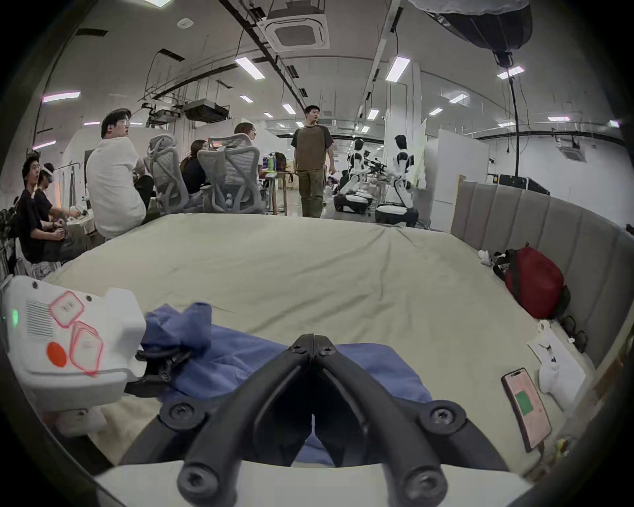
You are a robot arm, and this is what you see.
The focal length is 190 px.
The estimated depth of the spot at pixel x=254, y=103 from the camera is 18.2ft.
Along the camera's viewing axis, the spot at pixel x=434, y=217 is 8.9ft out.
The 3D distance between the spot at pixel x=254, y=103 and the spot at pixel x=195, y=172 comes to 21.8ft.
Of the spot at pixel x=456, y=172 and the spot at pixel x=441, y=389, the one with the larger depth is the spot at pixel x=456, y=172.
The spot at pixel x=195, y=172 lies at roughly 4.8ft from the camera.
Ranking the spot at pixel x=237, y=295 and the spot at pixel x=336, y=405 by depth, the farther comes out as the spot at pixel x=237, y=295.
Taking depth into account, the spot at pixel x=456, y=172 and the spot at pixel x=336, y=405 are 11.3ft apart.
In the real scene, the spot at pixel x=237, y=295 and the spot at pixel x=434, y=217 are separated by 10.6ft, point to point.
